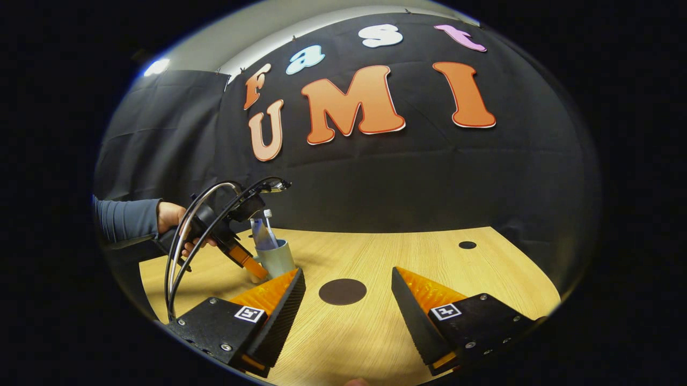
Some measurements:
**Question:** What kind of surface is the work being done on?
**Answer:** A light wood-grain tabletop

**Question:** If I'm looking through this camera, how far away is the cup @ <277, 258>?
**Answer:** around 34.2 centimeters

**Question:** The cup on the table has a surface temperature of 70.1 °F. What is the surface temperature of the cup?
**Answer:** 70.1 °F

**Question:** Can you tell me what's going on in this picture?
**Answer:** A fisheye view shows a gripper's two jaws over a table while a person's hand holds another gripper device by a cup, with colourful letters on a black backdrop behind.

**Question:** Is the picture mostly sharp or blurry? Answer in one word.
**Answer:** Sharp

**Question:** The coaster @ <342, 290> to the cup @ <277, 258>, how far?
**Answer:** around 16.3 centimeters

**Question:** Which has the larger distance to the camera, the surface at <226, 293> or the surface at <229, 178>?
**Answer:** the surface at <229, 178>

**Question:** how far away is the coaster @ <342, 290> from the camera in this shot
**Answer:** around 30.6 centimeters

